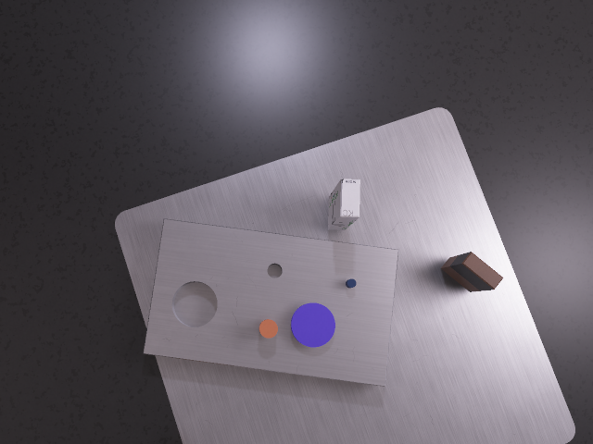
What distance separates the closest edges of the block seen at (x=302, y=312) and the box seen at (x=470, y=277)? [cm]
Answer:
3.8cm
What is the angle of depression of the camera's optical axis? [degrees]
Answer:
81°
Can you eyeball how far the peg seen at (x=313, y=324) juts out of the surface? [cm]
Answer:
0.9cm
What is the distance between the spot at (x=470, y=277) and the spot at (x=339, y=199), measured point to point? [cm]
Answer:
11.6cm
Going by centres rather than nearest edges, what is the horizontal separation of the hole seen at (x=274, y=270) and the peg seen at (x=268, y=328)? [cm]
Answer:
4.3cm
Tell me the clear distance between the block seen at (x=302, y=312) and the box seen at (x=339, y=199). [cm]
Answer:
1.1cm
